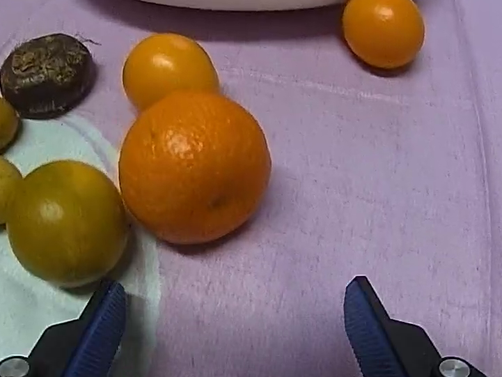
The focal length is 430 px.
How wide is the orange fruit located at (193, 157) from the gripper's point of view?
4.3cm.

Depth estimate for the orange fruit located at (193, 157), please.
11.0cm.

